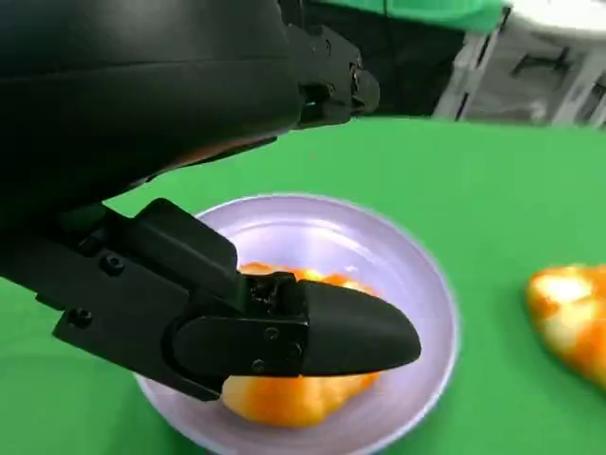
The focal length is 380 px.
which one closer to camera, the round orange-and-white bread @ (285, 399) or the pale lavender plate @ (417, 285)? Reply in plain English.
Answer:
The closer one is the round orange-and-white bread.
which one closer to camera, the spot at pixel (246, 440) or the spot at pixel (411, 262)? Reply in plain English.
Answer:
The closer one is the spot at pixel (246, 440).
which one closer to camera, the spot at pixel (185, 197) or the spot at pixel (498, 304)? Reply in plain English.
Answer:
The closer one is the spot at pixel (498, 304).
which one closer to camera, the spot at pixel (510, 328) or the spot at pixel (534, 270)? Reply in plain English.
Answer:
The closer one is the spot at pixel (510, 328).
